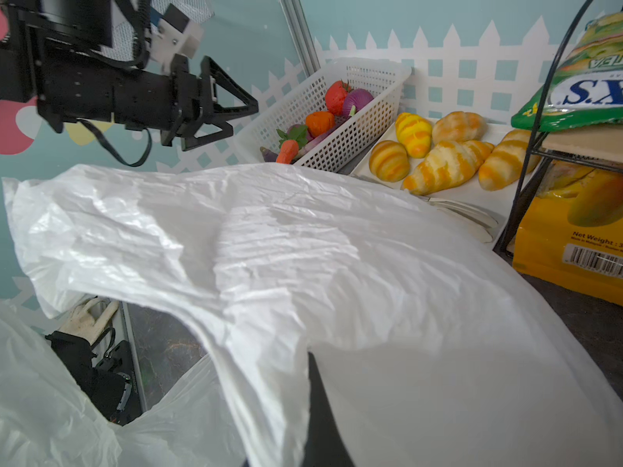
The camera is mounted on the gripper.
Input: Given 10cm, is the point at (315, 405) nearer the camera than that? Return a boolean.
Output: True
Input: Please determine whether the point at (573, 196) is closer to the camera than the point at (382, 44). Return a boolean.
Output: True
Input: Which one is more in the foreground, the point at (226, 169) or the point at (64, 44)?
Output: The point at (226, 169)
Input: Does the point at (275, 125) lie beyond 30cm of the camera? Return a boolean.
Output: True
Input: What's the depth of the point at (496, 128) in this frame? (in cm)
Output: 46.3cm
